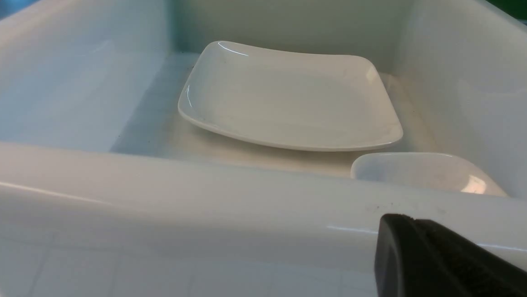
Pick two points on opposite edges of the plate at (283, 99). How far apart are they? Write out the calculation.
True span ~ 23.0 cm
Edges: (184, 87), (394, 110)
Apparent span = sqrt((394 - 184)**2 + (110 - 87)**2) = 211 px
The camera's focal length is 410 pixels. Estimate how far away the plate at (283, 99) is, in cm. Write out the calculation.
Depth = focal length * true span / apparent span = 410 * 23.0 / 211 = 44.7 cm
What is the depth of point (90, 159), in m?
0.132
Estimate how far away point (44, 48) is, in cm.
27.0
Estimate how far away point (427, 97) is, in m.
0.461
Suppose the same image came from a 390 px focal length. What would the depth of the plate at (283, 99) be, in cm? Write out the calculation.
Depth = focal length * true span / apparent span = 390 * 23.0 / 211 = 42.5 cm
